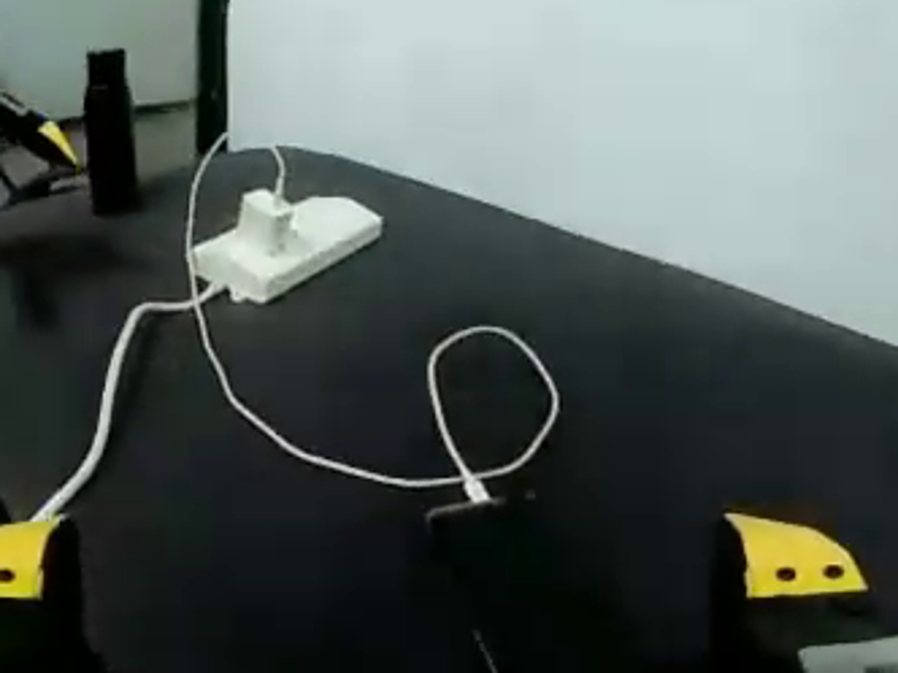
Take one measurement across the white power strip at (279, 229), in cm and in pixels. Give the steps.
True size ≈ 9.7 cm
Edge pixels: (256, 189), (307, 278)
Size in the image = √((307 - 256)² + (278 - 189)²) = 103 px
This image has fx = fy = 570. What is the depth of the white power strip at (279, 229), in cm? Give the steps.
Depth = focal length × true size / size in the image = 570 × 9.7 / 103 = 53.7 cm
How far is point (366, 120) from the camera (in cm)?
92.8
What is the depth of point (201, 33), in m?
1.085
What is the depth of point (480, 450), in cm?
34.9
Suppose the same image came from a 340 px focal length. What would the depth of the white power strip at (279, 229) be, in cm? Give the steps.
Depth = focal length × true size / size in the image = 340 × 9.7 / 103 = 32.0 cm
